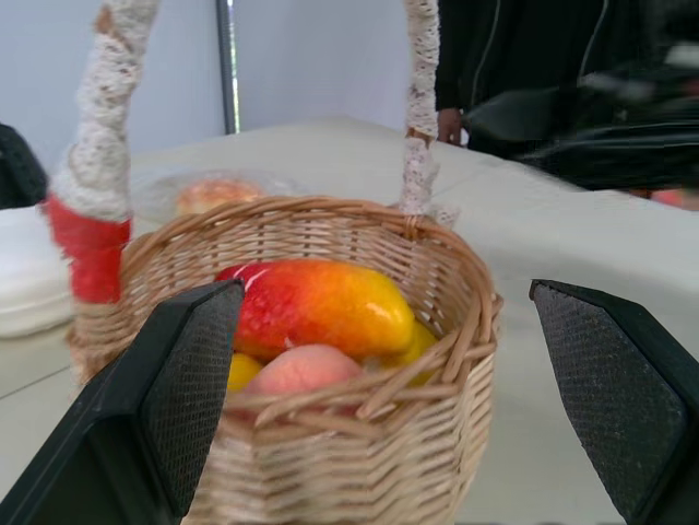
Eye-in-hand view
Operator: Tell me how much more distant point (230, 220) is than point (448, 408).
Robot: By about 13.1 centimeters.
Operator: Identify the one closer to the camera: point (134, 370) or the mango seen at (317, 305).
Robot: That would be point (134, 370).
Operator: How far off is point (109, 373) from whoever took this picture?
Robot: Approximately 6.4 centimeters.
Operator: Point (202, 205) is how far from the camera?
Robot: 45.3 centimeters, roughly.
Operator: At what distance from the camera does point (72, 179) appear?
Robot: Roughly 12.5 centimeters.
Operator: What is the depth value of point (221, 61)?
Robot: Maybe 95.2 centimeters.
Operator: Length of the straight line joining the mango seen at (317, 305) and point (448, 408)?
Robot: Roughly 8.4 centimeters.
Operator: What's the 3D distance point (134, 370) to point (221, 61)?
Robot: Looks like 103.5 centimeters.
